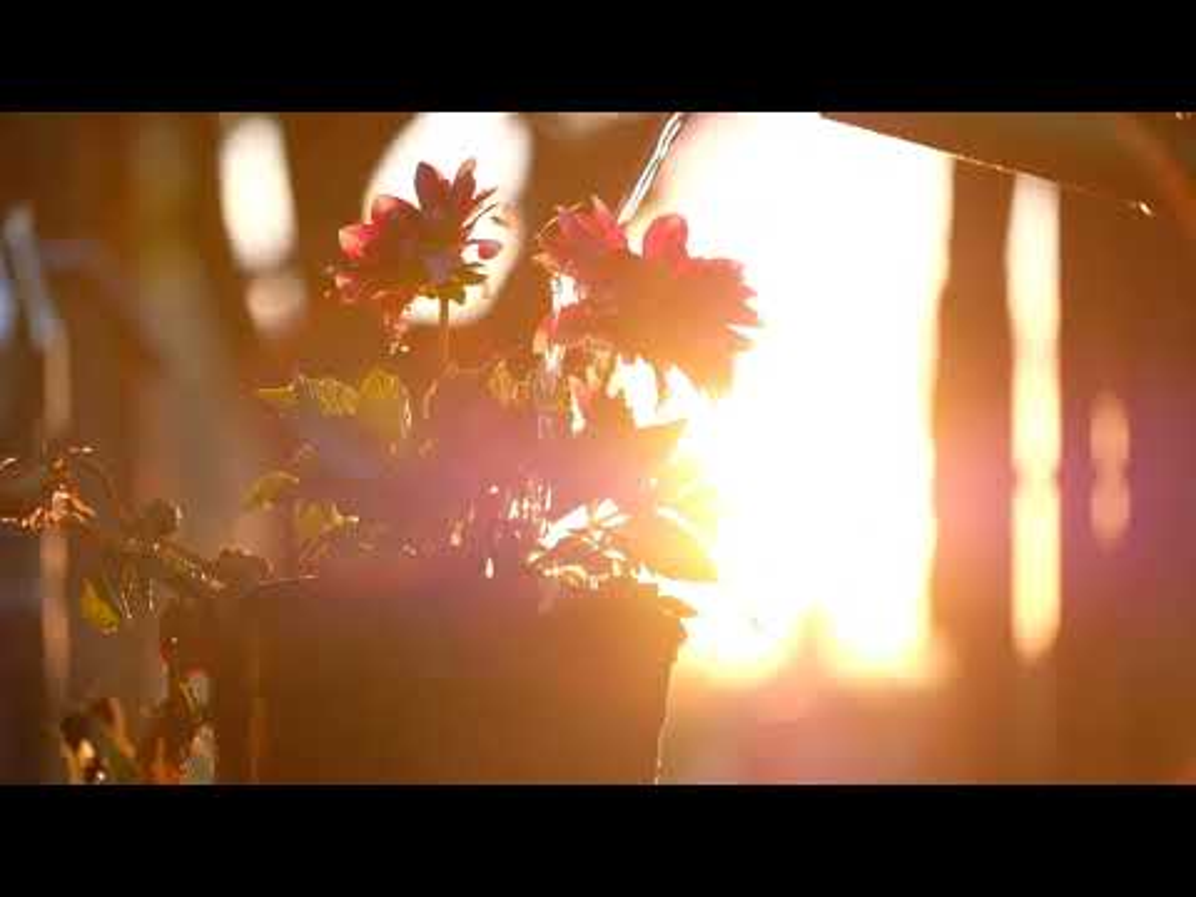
Physically, the flower pot at pixel (444, 683) is about twenty centimetres in length.
The direct distance between the red flower at pixel (649, 297) and the green leaf at pixel (312, 397) works out to seventeen centimetres.
The camera depth at the flower pot at pixel (444, 683) is one hundred five centimetres.
From one end to the other, the red flower at pixel (649, 297) is roughly eleven centimetres.
